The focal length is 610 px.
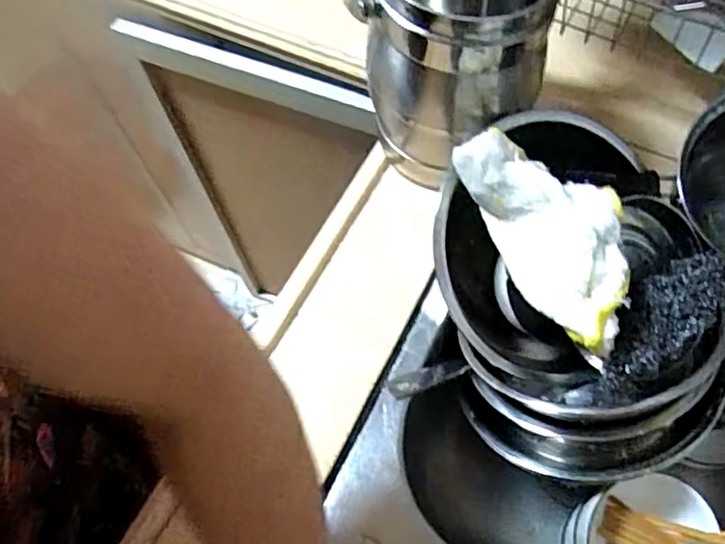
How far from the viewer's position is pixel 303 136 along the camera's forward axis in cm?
75.4

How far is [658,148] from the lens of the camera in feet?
1.832

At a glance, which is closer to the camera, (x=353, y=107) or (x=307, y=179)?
(x=353, y=107)

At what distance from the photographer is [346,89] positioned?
0.666m

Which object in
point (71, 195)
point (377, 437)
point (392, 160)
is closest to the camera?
point (71, 195)

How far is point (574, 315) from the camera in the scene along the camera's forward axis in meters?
0.396

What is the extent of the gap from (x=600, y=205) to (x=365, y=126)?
338 mm

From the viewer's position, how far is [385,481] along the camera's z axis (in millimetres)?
446

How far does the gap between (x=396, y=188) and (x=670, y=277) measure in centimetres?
28.2

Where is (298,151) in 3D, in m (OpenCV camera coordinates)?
(-0.073, -0.147, 0.786)

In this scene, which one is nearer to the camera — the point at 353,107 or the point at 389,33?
the point at 389,33

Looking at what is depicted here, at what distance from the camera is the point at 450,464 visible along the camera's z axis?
610mm

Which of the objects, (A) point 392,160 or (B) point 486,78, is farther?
(A) point 392,160

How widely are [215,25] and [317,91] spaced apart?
12.8cm

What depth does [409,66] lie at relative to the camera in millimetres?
449

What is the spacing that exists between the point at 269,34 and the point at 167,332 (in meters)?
0.480

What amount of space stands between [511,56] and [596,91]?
0.671ft

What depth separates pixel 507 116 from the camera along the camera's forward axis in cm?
46.8

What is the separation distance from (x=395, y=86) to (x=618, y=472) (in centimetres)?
34.1

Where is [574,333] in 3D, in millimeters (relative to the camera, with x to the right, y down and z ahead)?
(146, 42, 397)

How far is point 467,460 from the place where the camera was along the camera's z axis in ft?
1.989

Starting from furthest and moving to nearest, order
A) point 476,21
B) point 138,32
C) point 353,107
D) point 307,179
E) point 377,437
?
point 307,179, point 138,32, point 353,107, point 377,437, point 476,21

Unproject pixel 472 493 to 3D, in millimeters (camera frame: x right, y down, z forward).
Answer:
(113, 225, 597)
